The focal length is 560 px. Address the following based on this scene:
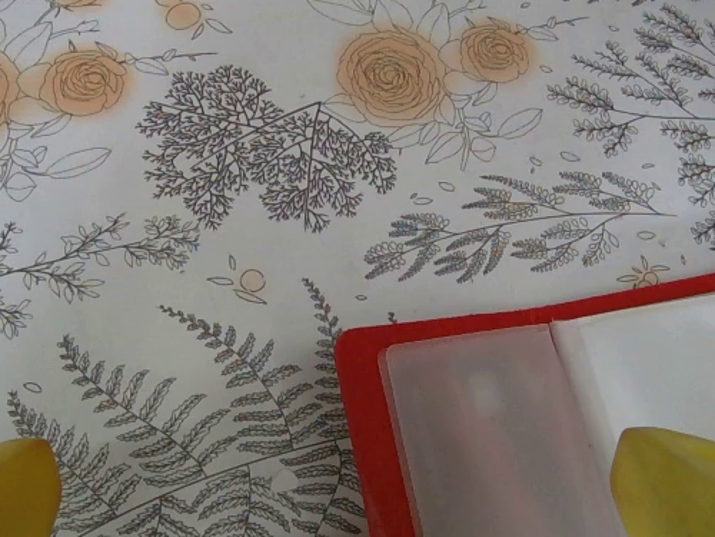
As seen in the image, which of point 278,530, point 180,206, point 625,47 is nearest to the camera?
point 278,530

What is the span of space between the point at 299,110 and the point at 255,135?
0.059 feet

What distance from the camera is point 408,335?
0.164 meters

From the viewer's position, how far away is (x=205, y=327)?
163 millimetres

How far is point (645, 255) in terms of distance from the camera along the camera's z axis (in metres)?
0.193

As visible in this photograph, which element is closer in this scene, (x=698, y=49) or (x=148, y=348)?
(x=148, y=348)

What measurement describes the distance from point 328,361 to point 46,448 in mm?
87

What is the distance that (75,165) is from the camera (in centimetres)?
17.1

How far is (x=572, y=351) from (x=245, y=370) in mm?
101

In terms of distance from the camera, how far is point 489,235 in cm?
18.6

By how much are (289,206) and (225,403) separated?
0.209 feet

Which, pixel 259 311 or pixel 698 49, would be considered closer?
pixel 259 311

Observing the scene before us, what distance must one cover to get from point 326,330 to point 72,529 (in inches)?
3.39

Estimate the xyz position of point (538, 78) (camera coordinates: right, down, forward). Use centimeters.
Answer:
(6.7, -7.1, 20.9)

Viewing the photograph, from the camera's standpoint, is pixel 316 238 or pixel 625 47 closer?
pixel 316 238

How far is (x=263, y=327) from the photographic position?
16.5 cm

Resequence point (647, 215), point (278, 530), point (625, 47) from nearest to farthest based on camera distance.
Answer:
point (278, 530) < point (647, 215) < point (625, 47)

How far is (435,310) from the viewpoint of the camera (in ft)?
0.575

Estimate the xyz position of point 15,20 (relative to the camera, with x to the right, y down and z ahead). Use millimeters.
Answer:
(-119, -86, 184)

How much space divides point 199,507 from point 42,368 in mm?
59

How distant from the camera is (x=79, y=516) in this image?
0.468ft

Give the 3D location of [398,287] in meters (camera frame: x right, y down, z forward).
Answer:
(0.012, 0.006, 0.176)

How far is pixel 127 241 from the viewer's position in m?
0.167
